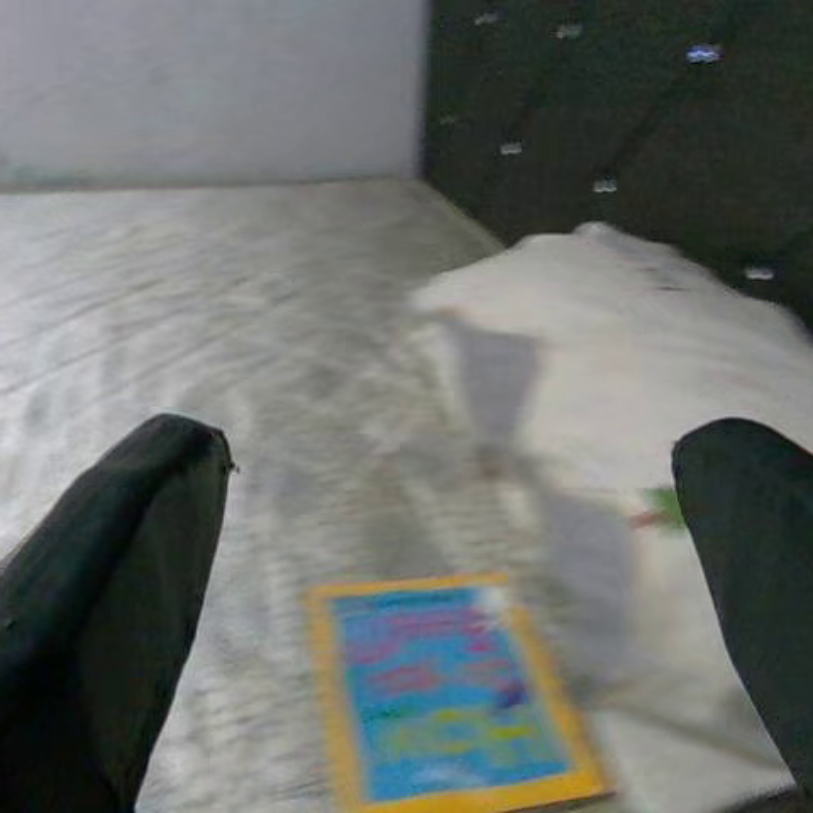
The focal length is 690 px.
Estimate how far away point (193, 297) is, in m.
0.96
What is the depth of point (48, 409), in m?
0.72
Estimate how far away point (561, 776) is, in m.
0.42
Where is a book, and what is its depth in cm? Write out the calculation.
Location: (451, 713)
Edge pixels: (328, 712), (554, 678)
Apparent size = sqrt((554 - 328)**2 + (712 - 678)**2) = 229 px
True size ~ 15.7 cm
Depth = focal length * true size / apparent size = 690 * 15.7 / 229 = 47.3 cm
